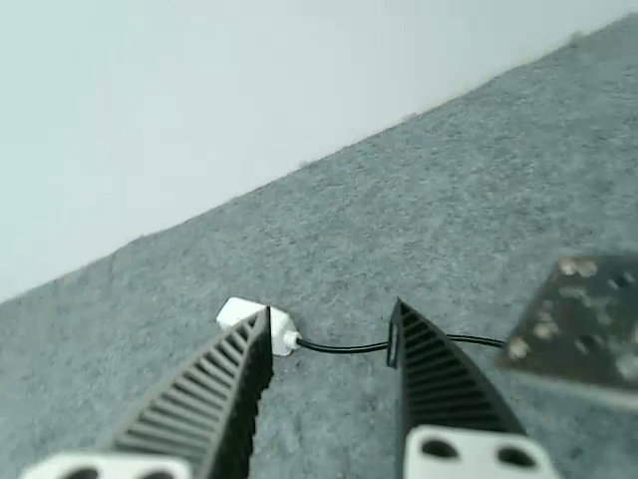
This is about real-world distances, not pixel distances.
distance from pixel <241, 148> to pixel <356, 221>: 14.0 cm.
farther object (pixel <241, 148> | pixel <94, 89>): Pixel <241, 148>.
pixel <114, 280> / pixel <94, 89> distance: 16.6 cm.
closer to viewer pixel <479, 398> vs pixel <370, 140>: Pixel <479, 398>.
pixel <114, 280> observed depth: 41.3 cm.
